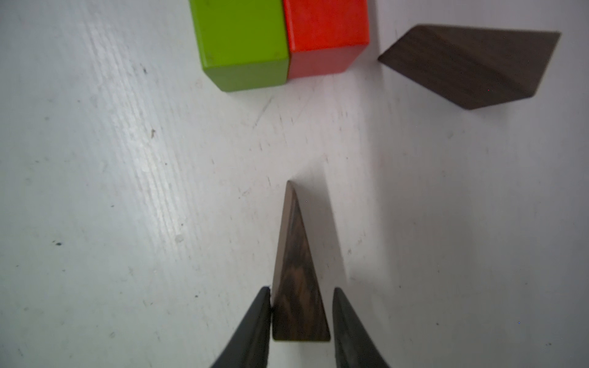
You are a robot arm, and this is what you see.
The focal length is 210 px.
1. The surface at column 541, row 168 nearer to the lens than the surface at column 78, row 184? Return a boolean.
False
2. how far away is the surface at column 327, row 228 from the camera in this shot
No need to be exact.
12 centimeters
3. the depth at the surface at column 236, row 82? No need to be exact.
9 centimeters
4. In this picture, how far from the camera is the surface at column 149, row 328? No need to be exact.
11 centimeters
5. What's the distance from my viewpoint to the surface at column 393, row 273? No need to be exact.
13 centimeters
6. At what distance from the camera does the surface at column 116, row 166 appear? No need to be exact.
10 centimeters
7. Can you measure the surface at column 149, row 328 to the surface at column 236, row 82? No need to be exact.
13 centimeters
